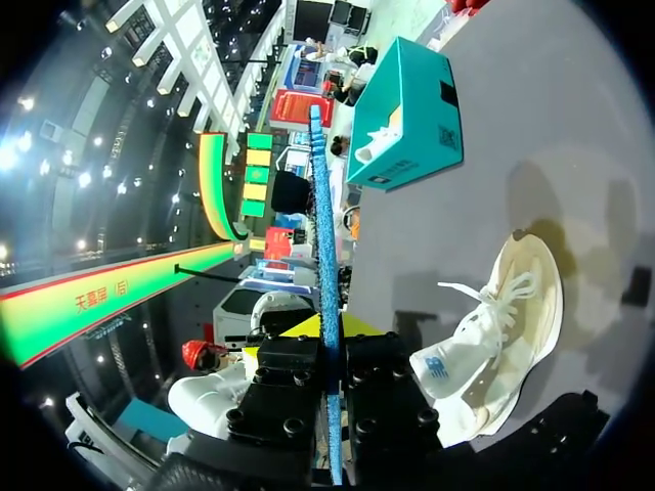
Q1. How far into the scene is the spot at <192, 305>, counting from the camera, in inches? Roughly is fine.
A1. 241 in

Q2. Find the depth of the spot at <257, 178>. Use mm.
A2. 7098 mm

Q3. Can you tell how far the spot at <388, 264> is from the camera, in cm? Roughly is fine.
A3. 62 cm

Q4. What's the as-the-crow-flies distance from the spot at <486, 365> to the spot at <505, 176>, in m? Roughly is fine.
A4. 0.26 m

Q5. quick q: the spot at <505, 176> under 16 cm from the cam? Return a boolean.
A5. false

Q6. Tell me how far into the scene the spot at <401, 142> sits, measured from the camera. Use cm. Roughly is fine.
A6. 33 cm

